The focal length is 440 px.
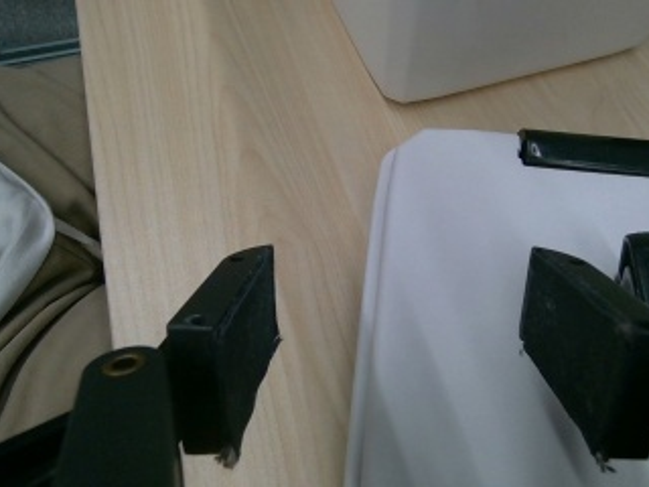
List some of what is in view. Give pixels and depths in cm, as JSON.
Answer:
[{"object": "white lid", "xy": [465, 297], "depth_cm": 14.8}]

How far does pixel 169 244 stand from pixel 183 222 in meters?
0.012

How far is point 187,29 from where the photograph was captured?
25.4cm

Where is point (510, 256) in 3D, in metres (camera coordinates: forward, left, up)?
(0.154, -0.067, -0.005)

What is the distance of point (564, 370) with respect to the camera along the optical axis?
8.2 centimetres

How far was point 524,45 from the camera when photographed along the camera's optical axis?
0.200 meters

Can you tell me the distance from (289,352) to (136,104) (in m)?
0.151

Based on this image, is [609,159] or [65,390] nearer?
[609,159]

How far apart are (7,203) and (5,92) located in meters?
0.105

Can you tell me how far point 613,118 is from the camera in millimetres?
214

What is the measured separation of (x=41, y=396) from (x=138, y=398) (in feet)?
0.753

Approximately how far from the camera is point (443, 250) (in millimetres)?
157

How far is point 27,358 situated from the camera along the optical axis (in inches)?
10.22

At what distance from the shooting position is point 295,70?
0.237 m

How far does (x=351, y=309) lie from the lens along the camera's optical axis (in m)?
0.178

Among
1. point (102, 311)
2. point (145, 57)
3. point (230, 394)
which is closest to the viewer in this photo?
point (230, 394)

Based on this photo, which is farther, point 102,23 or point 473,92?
point 102,23

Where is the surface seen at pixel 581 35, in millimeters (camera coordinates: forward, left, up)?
(205, -125, 102)
